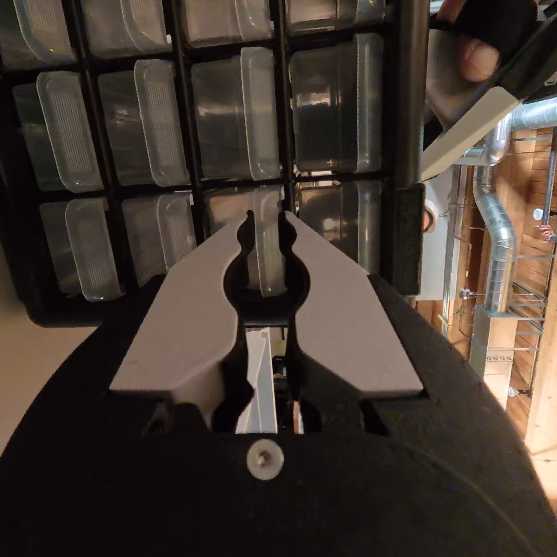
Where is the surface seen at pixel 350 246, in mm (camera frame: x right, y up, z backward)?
(35, 18, -153)

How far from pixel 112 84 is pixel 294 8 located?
0.297ft

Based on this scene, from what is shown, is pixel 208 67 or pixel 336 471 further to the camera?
pixel 208 67

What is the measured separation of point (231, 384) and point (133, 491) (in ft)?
0.095

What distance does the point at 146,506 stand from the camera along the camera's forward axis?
0.048 meters

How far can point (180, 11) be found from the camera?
12.3 centimetres

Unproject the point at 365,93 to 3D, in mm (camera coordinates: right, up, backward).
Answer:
(36, 78, -122)

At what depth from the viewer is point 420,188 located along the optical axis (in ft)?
0.432

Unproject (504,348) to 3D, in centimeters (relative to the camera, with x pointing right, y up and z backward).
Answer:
(235.8, -68.0, -343.3)

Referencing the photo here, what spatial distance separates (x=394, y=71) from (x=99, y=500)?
0.506ft

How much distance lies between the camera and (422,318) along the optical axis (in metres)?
0.083

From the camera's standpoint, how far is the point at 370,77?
121mm

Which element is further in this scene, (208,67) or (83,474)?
(208,67)

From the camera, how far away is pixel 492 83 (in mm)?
141

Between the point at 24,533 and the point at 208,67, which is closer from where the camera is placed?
the point at 24,533

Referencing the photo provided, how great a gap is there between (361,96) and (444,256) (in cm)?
528.4

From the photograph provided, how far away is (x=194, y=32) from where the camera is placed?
12.6cm

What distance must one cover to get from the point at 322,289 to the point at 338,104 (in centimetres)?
9.2

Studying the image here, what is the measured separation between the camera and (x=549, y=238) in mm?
2704

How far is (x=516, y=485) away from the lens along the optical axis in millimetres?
56
